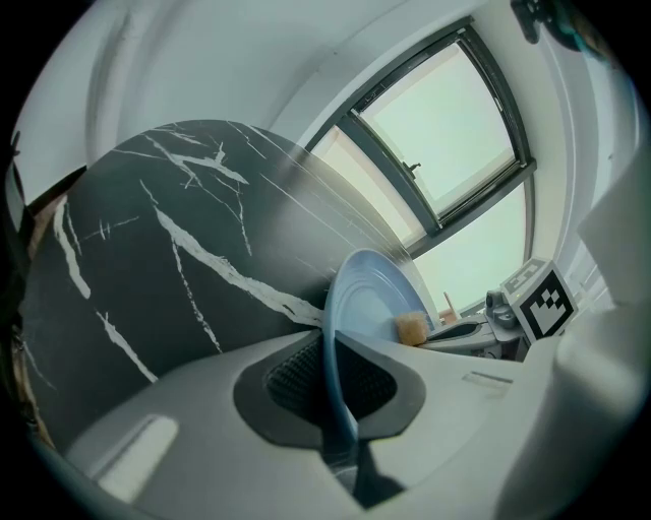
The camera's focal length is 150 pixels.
Question: What's the distance to the point at (219,248) from the camera position in meters? Digits only.
Answer: 0.096

Question: what is distance of the point at (357,306) to the camera
Answer in meters. Digits only.
Answer: 0.152

Question: What's the depth of the point at (195,236) in this frame in meters? Digits only.
Answer: 0.087

Question: How far off is the point at (364,288) from whoever took this picture in meters? Digits only.
Answer: 0.169

